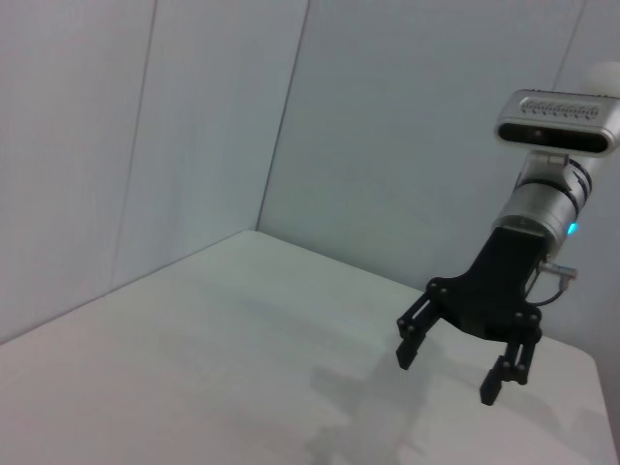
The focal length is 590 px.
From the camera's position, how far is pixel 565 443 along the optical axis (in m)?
0.64

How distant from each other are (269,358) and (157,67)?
332 millimetres

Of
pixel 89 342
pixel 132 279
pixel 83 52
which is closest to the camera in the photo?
pixel 83 52

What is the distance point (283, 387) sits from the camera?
60.2 centimetres

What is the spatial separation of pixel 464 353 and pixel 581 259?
0.24 m

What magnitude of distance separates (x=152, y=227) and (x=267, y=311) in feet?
0.58

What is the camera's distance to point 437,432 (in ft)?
1.96

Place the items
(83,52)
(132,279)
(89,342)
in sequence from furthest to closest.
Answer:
1. (132,279)
2. (89,342)
3. (83,52)

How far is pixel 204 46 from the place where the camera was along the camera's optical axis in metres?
0.69

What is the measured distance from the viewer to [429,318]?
479 millimetres

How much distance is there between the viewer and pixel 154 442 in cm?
48.6

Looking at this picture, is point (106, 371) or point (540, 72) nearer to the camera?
point (106, 371)

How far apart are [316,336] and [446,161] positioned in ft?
1.17

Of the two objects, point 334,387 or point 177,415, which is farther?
point 334,387

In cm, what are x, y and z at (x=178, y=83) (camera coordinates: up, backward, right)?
(16.9, -66.1, -13.9)

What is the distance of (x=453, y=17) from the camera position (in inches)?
33.52

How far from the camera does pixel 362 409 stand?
602 mm

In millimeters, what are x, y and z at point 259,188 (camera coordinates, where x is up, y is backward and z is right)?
(78, -985, -74)

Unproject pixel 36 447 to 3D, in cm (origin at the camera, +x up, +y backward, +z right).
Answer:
(-16.1, -45.1, -20.2)

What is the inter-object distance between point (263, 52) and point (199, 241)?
282 mm

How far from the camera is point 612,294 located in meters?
0.85

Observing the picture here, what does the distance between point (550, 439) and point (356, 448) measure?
0.774 feet
